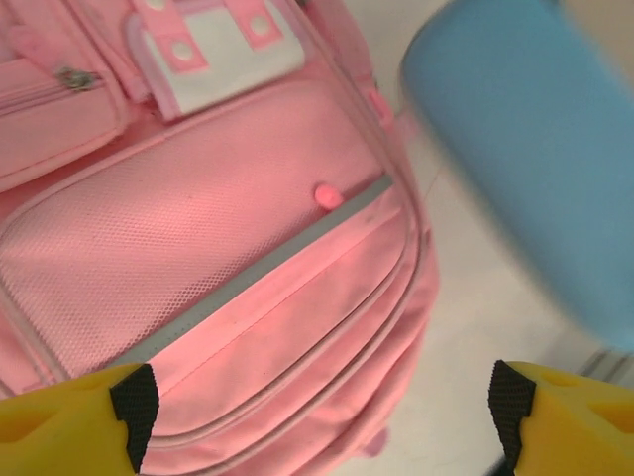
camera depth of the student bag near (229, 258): 21.5 centimeters
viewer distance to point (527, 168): 17.5 centimeters
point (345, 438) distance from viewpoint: 24.2 centimeters
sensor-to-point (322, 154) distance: 25.4 centimeters
